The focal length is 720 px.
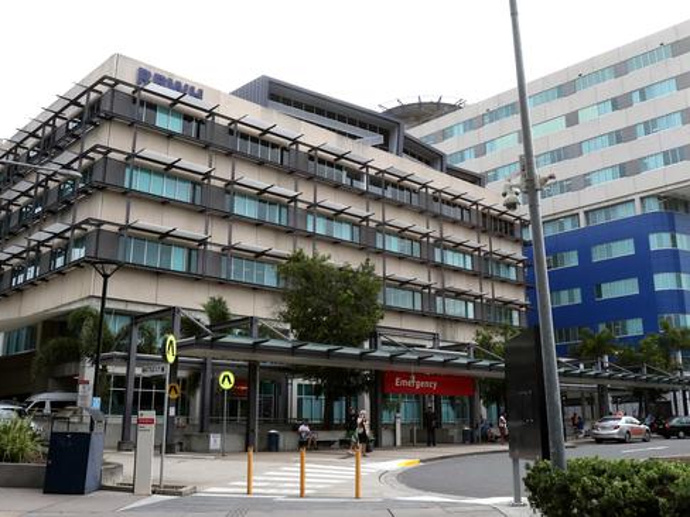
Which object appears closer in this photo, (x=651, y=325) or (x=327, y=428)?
(x=327, y=428)

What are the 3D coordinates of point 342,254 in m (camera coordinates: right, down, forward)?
(-0.15, -0.28, 57.02)

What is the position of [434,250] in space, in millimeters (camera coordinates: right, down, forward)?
(8131, -706, 65045)

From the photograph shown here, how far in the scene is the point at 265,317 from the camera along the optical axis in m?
50.1

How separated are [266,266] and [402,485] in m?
34.7

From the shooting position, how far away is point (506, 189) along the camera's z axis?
13.2 meters

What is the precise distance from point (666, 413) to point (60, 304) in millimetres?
55989

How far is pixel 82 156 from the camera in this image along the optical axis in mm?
44044

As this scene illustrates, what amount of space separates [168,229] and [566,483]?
39.3 meters

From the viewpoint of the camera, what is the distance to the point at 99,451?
48.9ft

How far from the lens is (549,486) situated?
28.8 ft

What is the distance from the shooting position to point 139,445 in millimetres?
14476

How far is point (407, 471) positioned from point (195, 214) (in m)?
30.3

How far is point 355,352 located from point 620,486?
23.8 metres

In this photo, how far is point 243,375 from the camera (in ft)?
153

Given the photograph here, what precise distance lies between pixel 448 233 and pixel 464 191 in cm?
540

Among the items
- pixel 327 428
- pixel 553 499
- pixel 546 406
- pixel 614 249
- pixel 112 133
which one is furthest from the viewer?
pixel 614 249

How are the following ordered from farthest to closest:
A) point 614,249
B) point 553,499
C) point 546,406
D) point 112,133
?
point 614,249
point 112,133
point 546,406
point 553,499

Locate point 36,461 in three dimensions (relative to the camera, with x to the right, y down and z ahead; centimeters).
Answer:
(-670, 441, 1605)

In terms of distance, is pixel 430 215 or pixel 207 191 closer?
pixel 207 191

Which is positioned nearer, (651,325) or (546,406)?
(546,406)

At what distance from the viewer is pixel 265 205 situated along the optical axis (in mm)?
52329

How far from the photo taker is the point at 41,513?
11522mm
